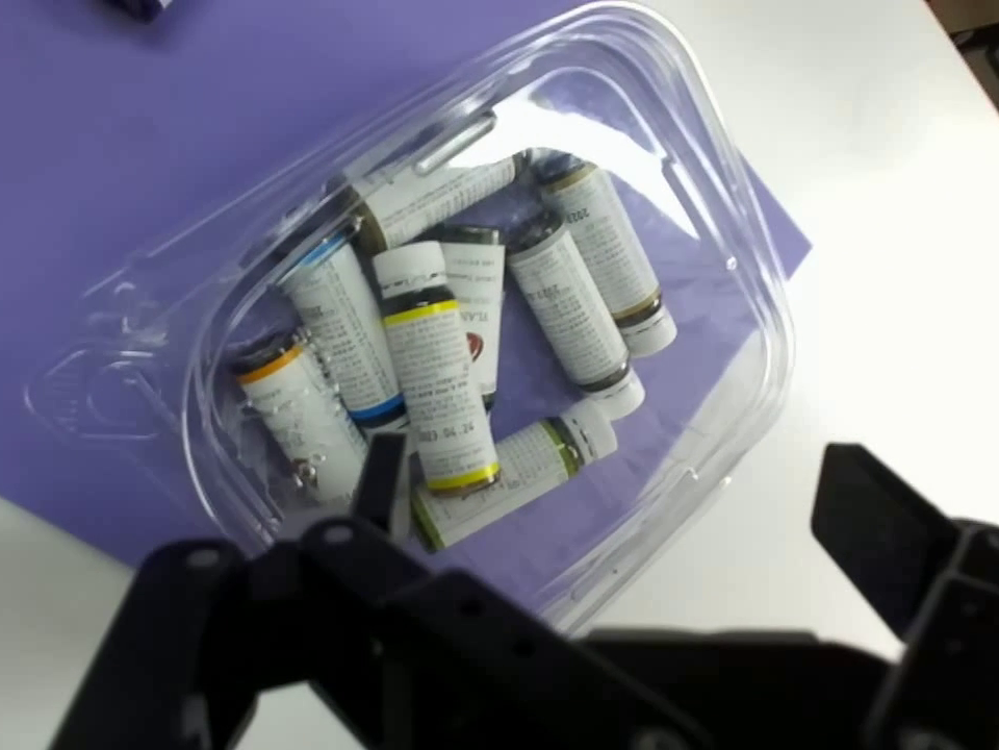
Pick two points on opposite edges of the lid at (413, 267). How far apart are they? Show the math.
True span ≈ 2.1 cm
Endpoints: (375, 276), (443, 260)
Apparent span = √((443 - 375)² + (276 - 260)²) = 70 px
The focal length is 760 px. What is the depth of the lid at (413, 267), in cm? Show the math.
Depth = focal length · true span / apparent span = 760 · 2.1 / 70 = 22.8 cm
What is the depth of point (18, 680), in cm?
23.7
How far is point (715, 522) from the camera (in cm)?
34.0
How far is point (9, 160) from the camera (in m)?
0.212
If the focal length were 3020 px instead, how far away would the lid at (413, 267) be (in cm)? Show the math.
Depth = focal length · true span / apparent span = 3020 · 2.1 / 70 = 90.6 cm
